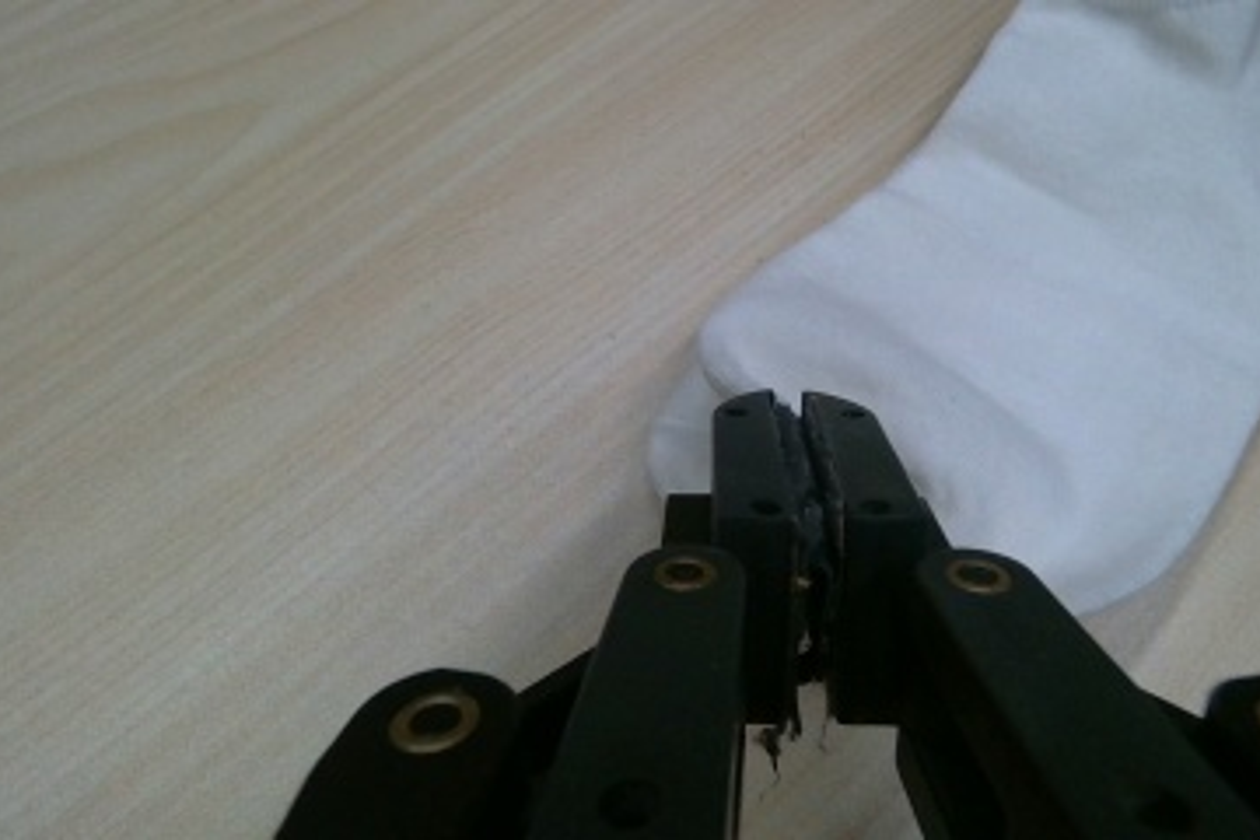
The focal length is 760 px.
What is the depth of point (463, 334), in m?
0.144
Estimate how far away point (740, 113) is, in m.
0.172
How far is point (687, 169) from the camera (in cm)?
16.4
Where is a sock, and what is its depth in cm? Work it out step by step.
Position in the image: (1051, 302)
Opposite edges: (903, 165), (1258, 415)
Apparent span = √((1258 − 903)² + (415 − 165)²) = 434 px
Physical span ≈ 8.3 cm
Depth = focal length × physical span / apparent span = 760 × 8.3 / 434 = 14.5 cm
